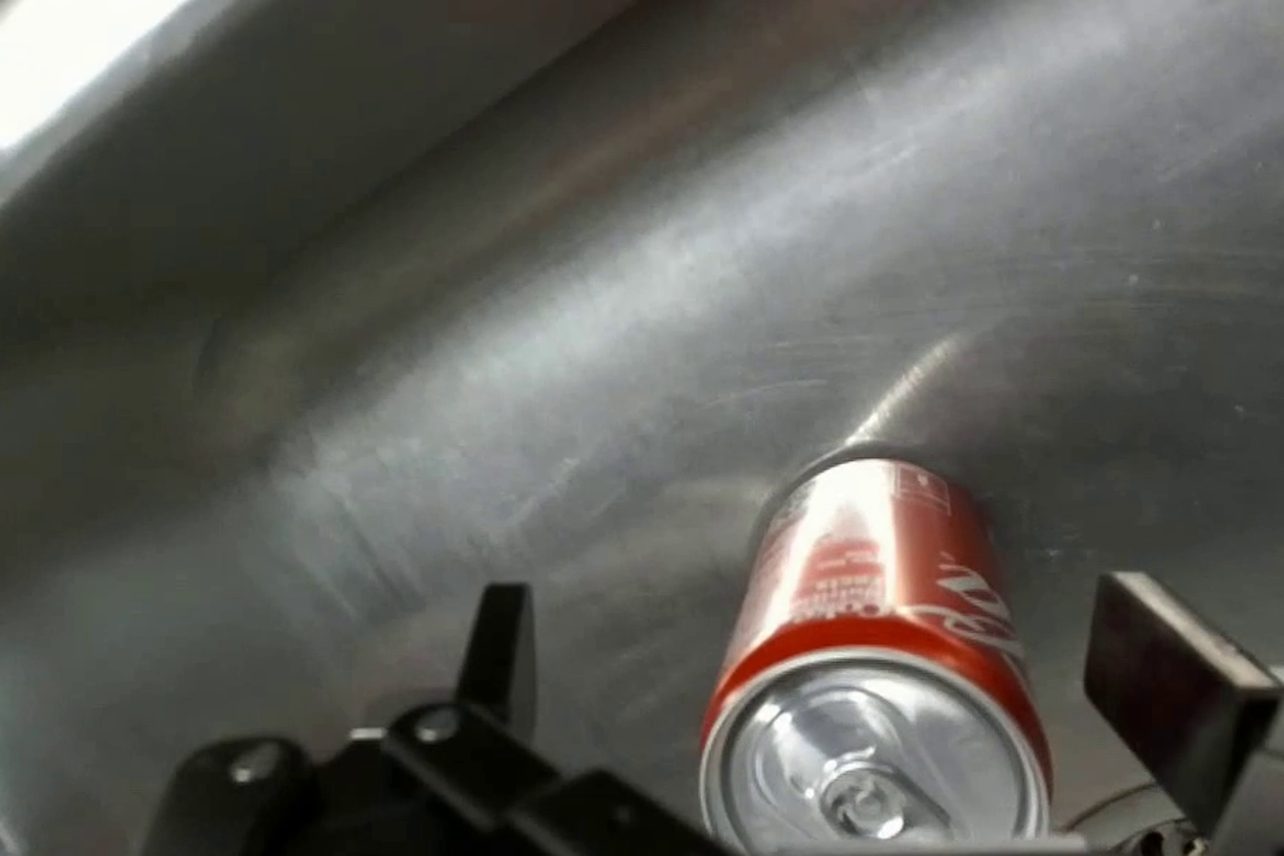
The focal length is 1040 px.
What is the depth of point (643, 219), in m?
0.248
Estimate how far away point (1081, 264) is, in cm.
22.9
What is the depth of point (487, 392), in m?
0.271
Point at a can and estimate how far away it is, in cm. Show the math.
Location: (874, 743)
Edge pixels: (724, 666), (1017, 641)
Size in the image = √((1017 − 724)² + (666 − 641)²) = 294 px
Actual size ≈ 5.0 cm
Depth = focal length × actual size / size in the image = 1040 × 5.0 / 294 = 17.7 cm
